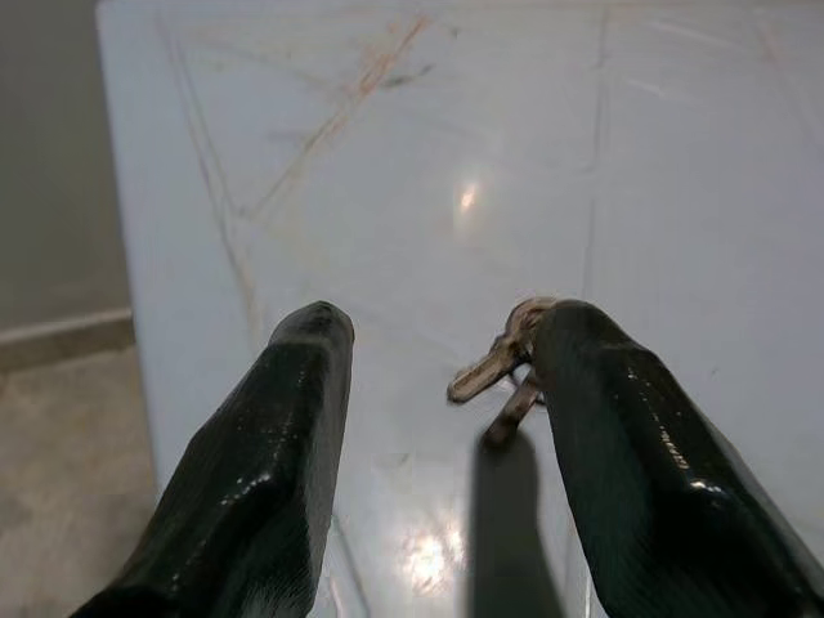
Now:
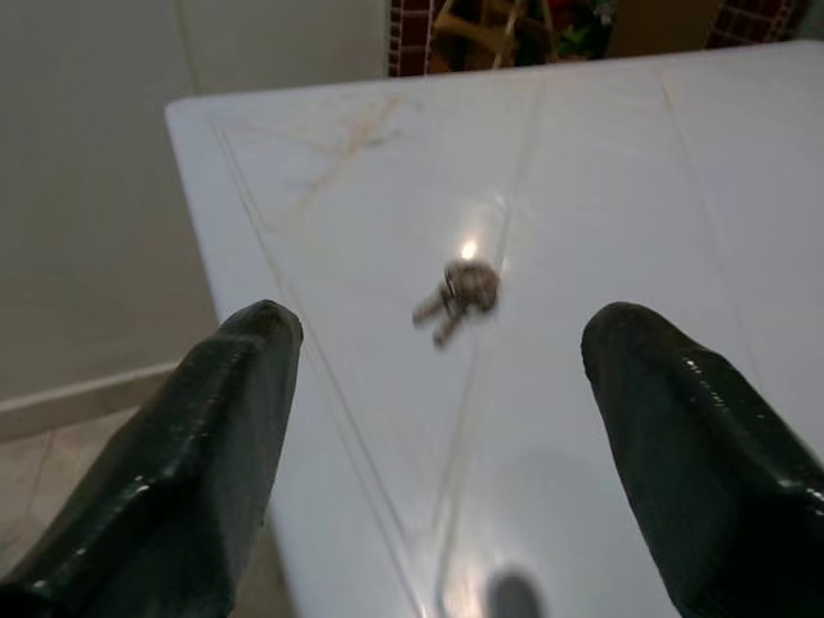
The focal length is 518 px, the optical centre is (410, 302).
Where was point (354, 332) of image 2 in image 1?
[372, 429]
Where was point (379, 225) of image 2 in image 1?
[406, 217]
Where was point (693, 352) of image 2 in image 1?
on the gripper
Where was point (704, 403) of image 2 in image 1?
on the gripper
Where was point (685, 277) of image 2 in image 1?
out of view
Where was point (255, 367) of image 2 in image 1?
on the gripper
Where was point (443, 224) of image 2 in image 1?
[502, 220]
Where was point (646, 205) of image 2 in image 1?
[781, 204]
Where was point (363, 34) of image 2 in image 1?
out of view
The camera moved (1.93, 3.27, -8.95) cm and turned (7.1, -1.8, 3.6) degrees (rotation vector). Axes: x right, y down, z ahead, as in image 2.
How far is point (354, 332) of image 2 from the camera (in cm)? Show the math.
In image 1: (372, 429)
Lens distortion: small
Without the rotation = (372, 429) rotated by (-7.1, 1.8, -3.6) degrees = (398, 501)
Shift in y = 501 - 332 = 169 px
Pixels from centre = 501 - 302 = 199 px
Depth = (focal length * move down - pixels from centre * move ahead) / shift = (518 * 3.27 - 199 * (-8.95)) / 169 = (1693.86 - (-1781.05)) / 169 = 3474.91 / 169 = 20.6 cm
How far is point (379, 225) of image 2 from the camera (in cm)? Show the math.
In image 1: (406, 217)
Lens distortion: small
Without the rotation = (406, 217) rotated by (-7.1, 1.8, -3.6) degrees = (419, 282)
Shift in y = 282 - 225 = 57 px
Pixels from centre = 282 - 302 = -20 px
Depth = (focal length * move down - pixels from centre * move ahead) / shift = (518 * 3.27 - (-20) * (-8.95)) / 57 = (1693.86 - 179) / 57 = 1514.86 / 57 = 26.6 cm
